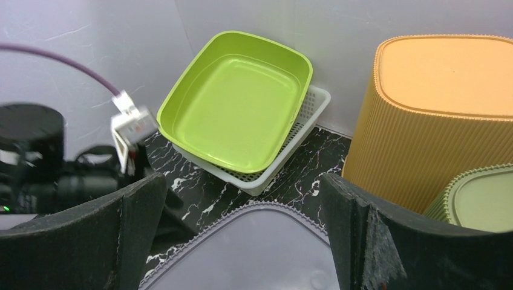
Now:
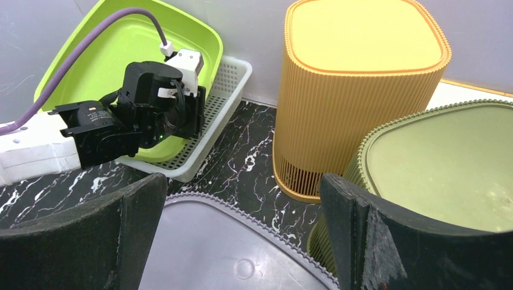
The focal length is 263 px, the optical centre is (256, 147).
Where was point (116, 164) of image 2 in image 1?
[194, 169]
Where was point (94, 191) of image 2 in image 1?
[173, 189]
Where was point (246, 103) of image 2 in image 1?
[319, 129]
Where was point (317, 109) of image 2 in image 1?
[399, 144]
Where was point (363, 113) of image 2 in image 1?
[451, 155]
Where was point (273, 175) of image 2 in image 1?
hidden
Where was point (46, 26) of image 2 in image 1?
[161, 47]
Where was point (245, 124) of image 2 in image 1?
[316, 149]
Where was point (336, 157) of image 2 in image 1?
[412, 197]
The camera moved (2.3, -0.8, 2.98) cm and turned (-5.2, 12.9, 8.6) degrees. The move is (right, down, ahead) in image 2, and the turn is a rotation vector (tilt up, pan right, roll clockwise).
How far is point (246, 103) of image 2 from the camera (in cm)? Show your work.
In image 1: (319, 129)
Lens distortion: small
Without the rotation = (319, 129) rotated by (5.2, -12.9, -8.6) degrees = (254, 101)
Shift in x = 254 - 246 = 8 px, too small to triangulate
Estimated depth ≈ 70.9 cm
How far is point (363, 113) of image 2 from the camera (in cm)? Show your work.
In image 1: (451, 155)
Lens distortion: small
Without the rotation = (451, 155) rotated by (5.2, -12.9, -8.6) degrees = (370, 110)
Shift in x = 370 - 363 = 7 px, too small to triangulate
Estimated depth ≈ 34.0 cm
